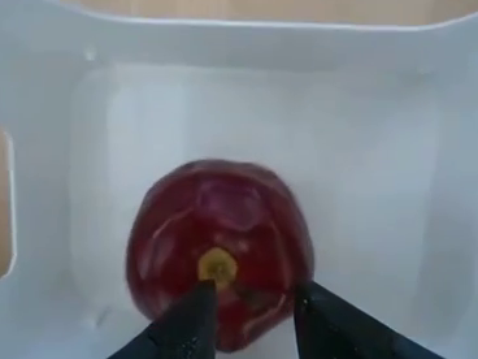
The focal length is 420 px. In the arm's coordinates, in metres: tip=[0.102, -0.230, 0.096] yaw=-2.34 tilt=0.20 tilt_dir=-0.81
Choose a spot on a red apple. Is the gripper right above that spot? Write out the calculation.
Red apple: at (220, 254)
Where the gripper would land: (245, 268)
Gap right in the picture: about -0.008 m
Gap up in the picture: about 0.005 m
Picture right, in the arm's axes = (cos(yaw), sin(yaw)) = (cos(-2.34), sin(-2.34)) = (-0.696, -0.718)
Picture up, in the arm's axes = (-sin(yaw), cos(yaw)) = (0.718, -0.696)
Move = gap right * picture right + gap up * picture up = -0.008 * (-0.696, -0.718) + 0.005 * (0.718, -0.696) = (0.009, 0.002) m
New position = tip + move = (0.102, -0.230) + (0.009, 0.002) = (0.111, -0.228) m
Length of the move = sqrt(0.009^2 + 0.002^2) = 0.009 m
Lined up (within 0.02 m)? 0.009 < 0.02, so yes
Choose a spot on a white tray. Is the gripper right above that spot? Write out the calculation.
White tray: at (55, 61)
Where the gripper would land: (245, 268)
Gap right in the picture: about -0.081 m
Gap up in the picture: about 0.079 m
Picture right, in the arm's axes = (cos(yaw), sin(yaw)) = (cos(-2.34), sin(-2.34)) = (-0.696, -0.718)
Picture up, in the arm's axes = (-sin(yaw), cos(yaw)) = (0.718, -0.696)
Move = gap right * picture right + gap up * picture up = -0.081 * (-0.696, -0.718) + 0.079 * (0.718, -0.696) = (0.113, 0.003) m
New position = tip + move = (0.102, -0.230) + (0.113, 0.003) = (0.215, -0.227) m
Length of the move = sqrt(0.113^2 + 0.003^2) = 0.113 m
Lined up (within 0.02 m)? 0.113 >= 0.02, so no
